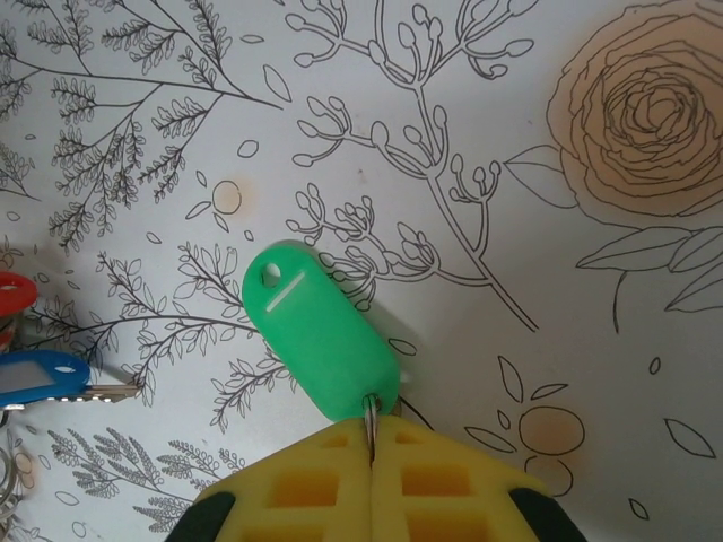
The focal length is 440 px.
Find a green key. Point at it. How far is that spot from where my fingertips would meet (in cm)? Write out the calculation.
Where the fingertips would meet: pixel (370, 438), depth ≈ 9.3 cm
Green key: pixel (322, 340), depth ≈ 10.1 cm
Forward = object depth − fingertip depth = 10.1 − 9.3 = 0.8 cm
Right of the fingertips ≈ -1.1 cm
Down from the fingertips ≈ -2.0 cm
Total distance = √(forward² + right² + down²) = √(0.8² + (-1.1)² + (-2.0)²) = 2.4 cm
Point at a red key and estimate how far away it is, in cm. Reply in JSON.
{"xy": [12, 296], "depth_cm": 12.8}
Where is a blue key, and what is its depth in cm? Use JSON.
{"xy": [40, 376], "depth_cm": 12.3}
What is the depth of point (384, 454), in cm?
7.3
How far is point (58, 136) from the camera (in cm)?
13.4
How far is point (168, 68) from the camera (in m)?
0.12
